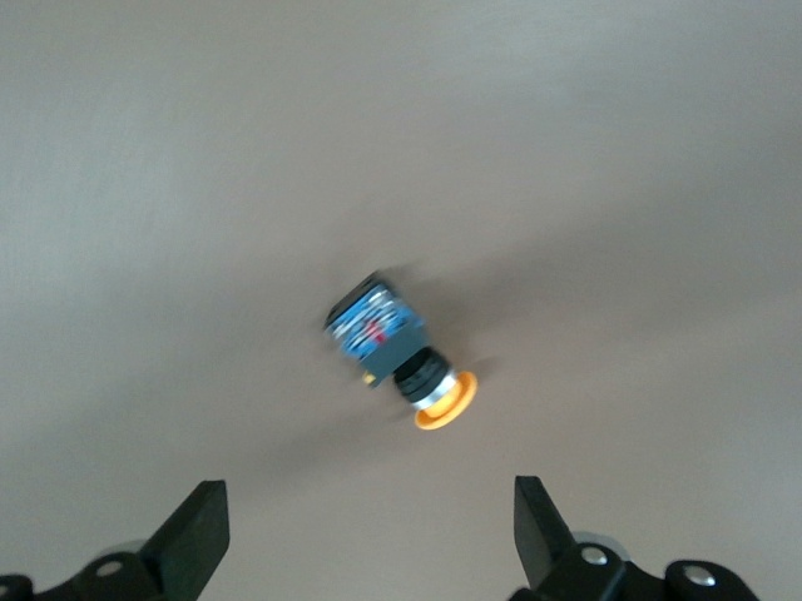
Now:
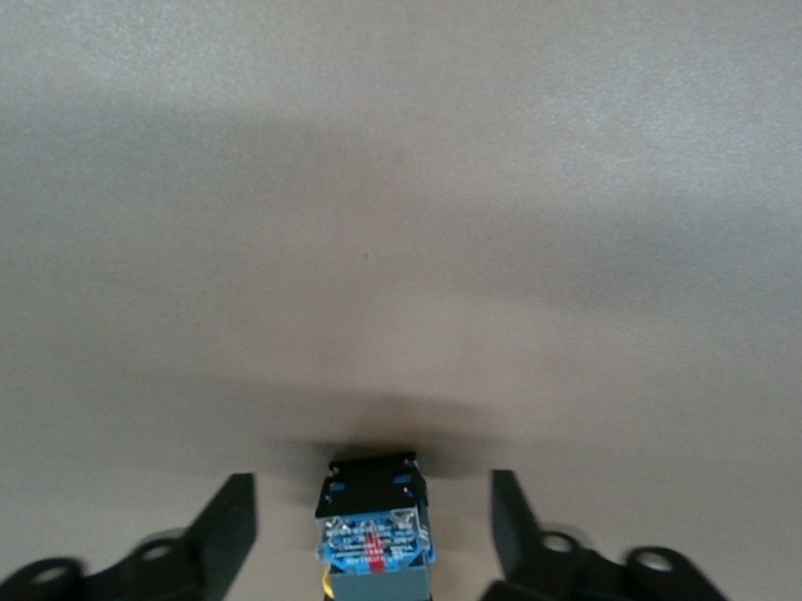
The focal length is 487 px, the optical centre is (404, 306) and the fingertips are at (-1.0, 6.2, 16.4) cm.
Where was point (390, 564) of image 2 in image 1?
[386, 332]
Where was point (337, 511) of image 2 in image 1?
[334, 318]
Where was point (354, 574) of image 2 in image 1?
[369, 353]
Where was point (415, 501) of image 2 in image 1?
[381, 283]
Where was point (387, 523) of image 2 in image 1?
[369, 305]
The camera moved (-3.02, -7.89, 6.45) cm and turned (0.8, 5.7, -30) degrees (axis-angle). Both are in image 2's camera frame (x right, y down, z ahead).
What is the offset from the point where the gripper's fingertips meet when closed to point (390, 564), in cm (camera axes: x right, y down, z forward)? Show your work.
Same point in image 1: (386, 332)
Lens distortion: small
Without the rotation = (386, 332) rotated by (-0.8, -5.7, 30) degrees = (327, 314)
Parallax in y = 314 - 564 = -250 px
Pixels from centre = 314 - 306 = 8 px
Depth = (focal length * move down - pixels from centre * move ahead) / parallax = (487 * (-7.89) - 8 * 6.45) / (-250) = (-3842.43 - 51.6) / (-250) = -3894.03 / (-250) = 15.6 cm
Right of the camera = (x - centre x) * depth / focal length = (390 - 404) * 15.6 / 487 = -0.4 cm
Down from the camera = (y - centre y) * depth / focal length = (564 - 306) * 15.6 / 487 = 8.3 cm
From the fingertips = (right, down, depth) - fingertips = (-0.4, 8.3, 15.6) - (-1.0, 6.2, 16.4) = (0.6, 2.1, -0.8) cm
Would closing now pinch that exact spot? no
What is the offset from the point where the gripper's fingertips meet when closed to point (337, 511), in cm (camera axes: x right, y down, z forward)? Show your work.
Same point in image 1: (334, 318)
Lens distortion: small
Without the rotation = (334, 318) rotated by (-0.8, -5.7, 30) degrees = (288, 275)
Parallax in y = 275 - 511 = -236 px
Pixels from centre = 275 - 306 = -31 px
Depth = (focal length * move down - pixels from centre * move ahead) / parallax = (487 * (-7.89) - (-31) * 6.45) / (-236) = (-3842.43 - (-199.95)) / (-236) = -3642.48 / (-236) = 15.4 cm
Right of the camera = (x - centre x) * depth / focal length = (337 - 404) * 15.4 / 487 = -2.1 cm
Down from the camera = (y - centre y) * depth / focal length = (511 - 306) * 15.4 / 487 = 6.5 cm
From the fingertips = (right, down, depth) - fingertips = (-2.1, 6.5, 15.4) - (-1.0, 6.2, 16.4) = (-1.1, 0.3, -1.0) cm
Would closing now pinch that exact spot? yes
